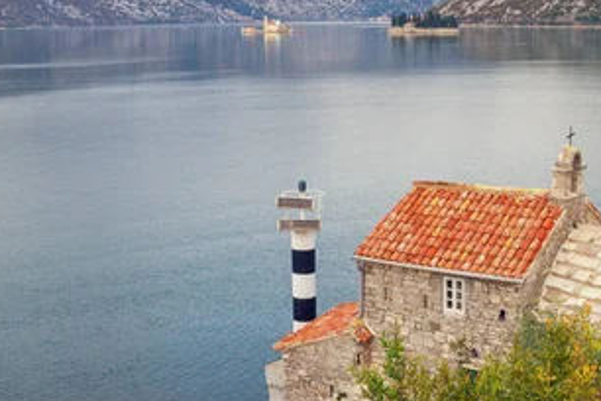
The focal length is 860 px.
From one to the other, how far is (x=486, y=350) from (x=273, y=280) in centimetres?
1985

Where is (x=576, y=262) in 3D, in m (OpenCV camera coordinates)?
(6.31, 1.43, 19.27)

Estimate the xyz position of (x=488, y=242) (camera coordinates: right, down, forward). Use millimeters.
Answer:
(4346, 990, 19692)

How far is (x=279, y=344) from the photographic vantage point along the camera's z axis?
23.1 meters

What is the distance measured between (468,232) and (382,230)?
2.20 meters

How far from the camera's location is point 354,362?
2127 centimetres

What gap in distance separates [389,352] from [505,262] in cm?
967

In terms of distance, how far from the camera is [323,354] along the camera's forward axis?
22009 mm

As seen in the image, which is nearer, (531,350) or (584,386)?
(584,386)

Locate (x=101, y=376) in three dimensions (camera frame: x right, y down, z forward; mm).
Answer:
(-6655, 5911, 30309)

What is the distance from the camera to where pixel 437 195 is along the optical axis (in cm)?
2174

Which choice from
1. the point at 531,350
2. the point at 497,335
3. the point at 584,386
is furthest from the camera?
the point at 497,335

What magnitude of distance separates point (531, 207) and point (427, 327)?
376 centimetres

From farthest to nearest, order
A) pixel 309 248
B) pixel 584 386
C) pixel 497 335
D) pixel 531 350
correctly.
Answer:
1. pixel 309 248
2. pixel 497 335
3. pixel 531 350
4. pixel 584 386

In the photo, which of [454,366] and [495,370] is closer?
[495,370]

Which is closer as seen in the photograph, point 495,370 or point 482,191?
point 495,370

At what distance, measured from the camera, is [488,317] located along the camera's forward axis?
1929cm

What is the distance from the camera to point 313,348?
2217 cm

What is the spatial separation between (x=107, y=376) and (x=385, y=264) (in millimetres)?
13600

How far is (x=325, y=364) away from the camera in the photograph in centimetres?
2202

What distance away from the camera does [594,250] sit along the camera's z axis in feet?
63.5

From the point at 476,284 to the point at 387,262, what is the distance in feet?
7.47

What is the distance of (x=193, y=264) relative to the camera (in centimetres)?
4132
